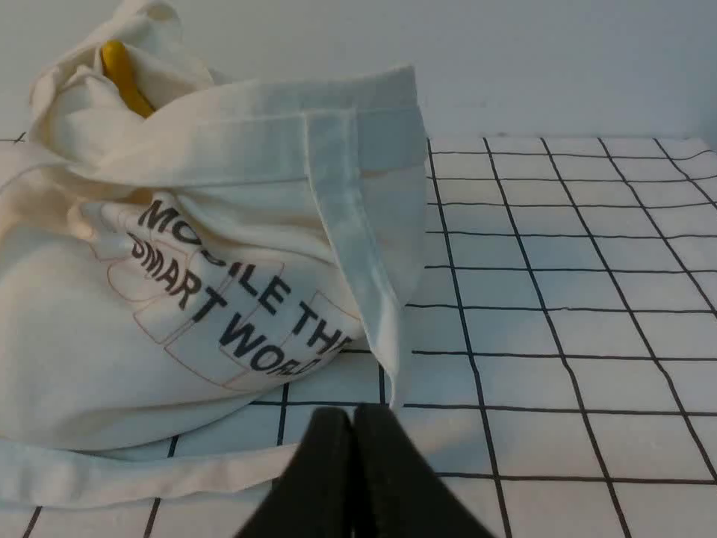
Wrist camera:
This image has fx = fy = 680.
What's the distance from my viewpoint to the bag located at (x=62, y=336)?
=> In this image, the depth of the bag located at (x=62, y=336) is roughly 25.3 cm.
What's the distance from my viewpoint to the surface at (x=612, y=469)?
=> In this image, the depth of the surface at (x=612, y=469) is roughly 29.5 cm.
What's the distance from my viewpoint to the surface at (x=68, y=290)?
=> In this image, the depth of the surface at (x=68, y=290) is roughly 25.6 cm.
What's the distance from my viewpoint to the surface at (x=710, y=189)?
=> In this image, the depth of the surface at (x=710, y=189) is roughly 50.0 cm.
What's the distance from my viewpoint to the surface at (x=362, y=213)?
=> In this image, the depth of the surface at (x=362, y=213) is roughly 27.4 cm.
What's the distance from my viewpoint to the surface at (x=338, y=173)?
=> In this image, the depth of the surface at (x=338, y=173) is roughly 27.1 cm.
